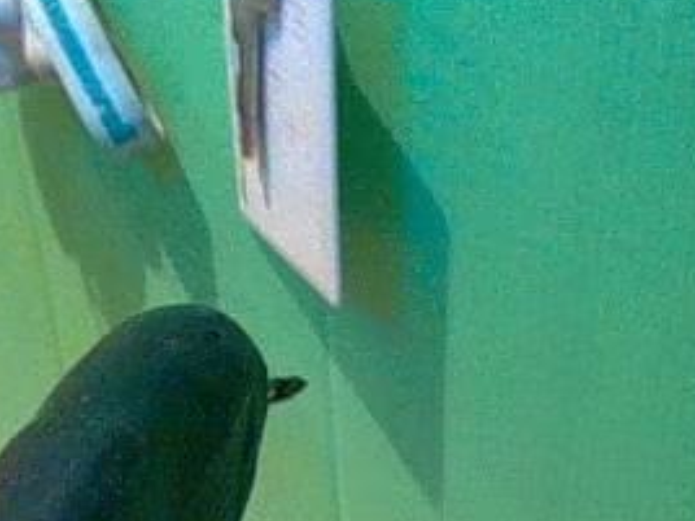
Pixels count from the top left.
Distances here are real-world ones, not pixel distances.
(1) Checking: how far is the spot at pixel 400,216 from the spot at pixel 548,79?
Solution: ~53 millimeters
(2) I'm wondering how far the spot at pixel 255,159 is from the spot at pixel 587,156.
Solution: ~78 millimeters
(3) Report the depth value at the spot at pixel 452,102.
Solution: ~207 millimeters
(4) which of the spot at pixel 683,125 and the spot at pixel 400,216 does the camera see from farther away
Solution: the spot at pixel 400,216
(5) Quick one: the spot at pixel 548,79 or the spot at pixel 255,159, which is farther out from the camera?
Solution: the spot at pixel 255,159
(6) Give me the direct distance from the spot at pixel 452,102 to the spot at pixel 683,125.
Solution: ~49 millimeters
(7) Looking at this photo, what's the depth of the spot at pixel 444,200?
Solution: ~219 millimeters
